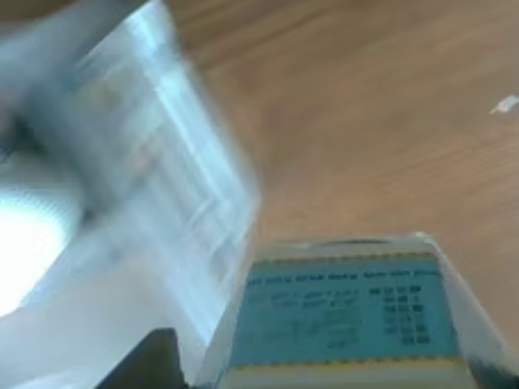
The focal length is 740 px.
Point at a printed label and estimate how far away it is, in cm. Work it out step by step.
Location: (333, 312)
Opposite edges: (240, 314), (447, 306)
Span in the image = √((447 - 240)² + (314 - 306)²) = 207 px
True span ≈ 2.4 cm
Depth = focal length × true span / span in the image = 740 × 2.4 / 207 = 8.6 cm
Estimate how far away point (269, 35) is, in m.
0.289
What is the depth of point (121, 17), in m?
0.268
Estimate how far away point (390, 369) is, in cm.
7.6
